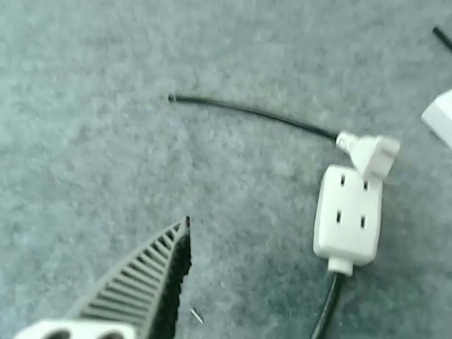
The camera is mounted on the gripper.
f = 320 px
The white plastic outlet socket block @ (436, 116) is the target. Which way does the white two-slot socket have to move in the image to reach it, right or left?
Answer: right
How must the white plastic outlet socket block @ (436, 116) translate in the camera frame (left/right, up/down, forward/back) to arrive where the white plug @ (372, 155) is?
Answer: 5.5 cm to the left / 2.5 cm down / 3.4 cm back
The white plastic outlet socket block @ (436, 116) is the goal: which vertical direction on screen gets the white two-slot socket there?
Answer: up
